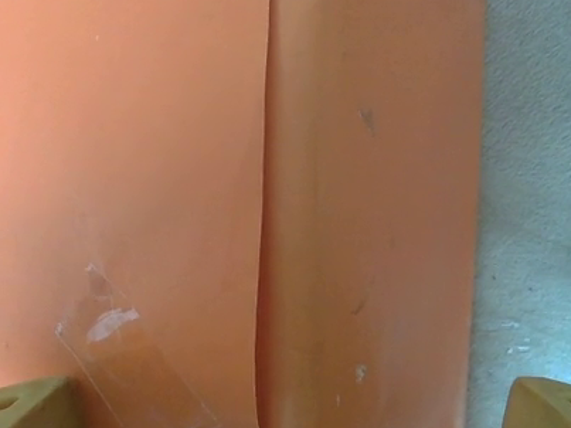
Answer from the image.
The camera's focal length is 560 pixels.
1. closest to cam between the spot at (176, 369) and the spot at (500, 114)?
The spot at (176, 369) is closer.
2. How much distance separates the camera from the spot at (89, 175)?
8.0 cm, roughly.
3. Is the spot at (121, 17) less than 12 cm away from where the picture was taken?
yes
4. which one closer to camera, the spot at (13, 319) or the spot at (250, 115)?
Should be the spot at (250, 115).
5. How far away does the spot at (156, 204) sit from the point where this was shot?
Roughly 7.4 cm.
